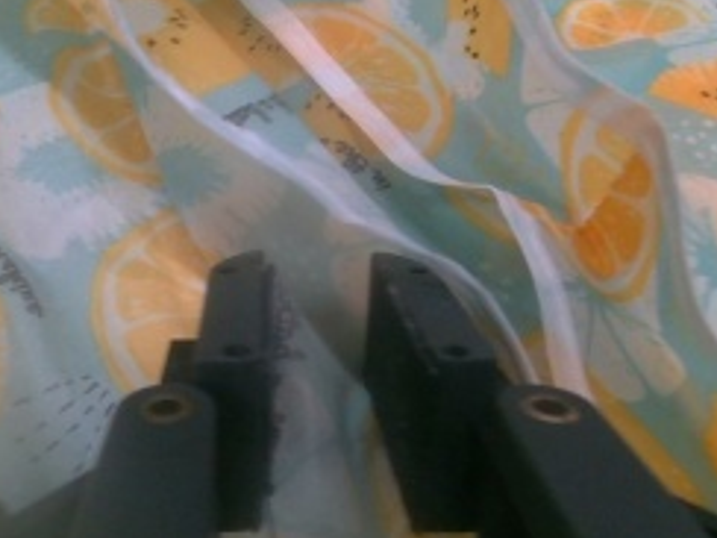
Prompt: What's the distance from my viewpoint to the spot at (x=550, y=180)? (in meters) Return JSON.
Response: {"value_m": 0.131}

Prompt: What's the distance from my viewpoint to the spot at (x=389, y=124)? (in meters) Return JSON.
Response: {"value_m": 0.136}

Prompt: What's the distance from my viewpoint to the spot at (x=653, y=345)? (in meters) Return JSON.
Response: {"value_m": 0.109}

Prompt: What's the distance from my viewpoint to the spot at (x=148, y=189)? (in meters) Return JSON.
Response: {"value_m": 0.119}

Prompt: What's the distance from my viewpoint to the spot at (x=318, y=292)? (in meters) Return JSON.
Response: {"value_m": 0.108}

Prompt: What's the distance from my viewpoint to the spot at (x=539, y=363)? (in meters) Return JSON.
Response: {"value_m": 0.106}

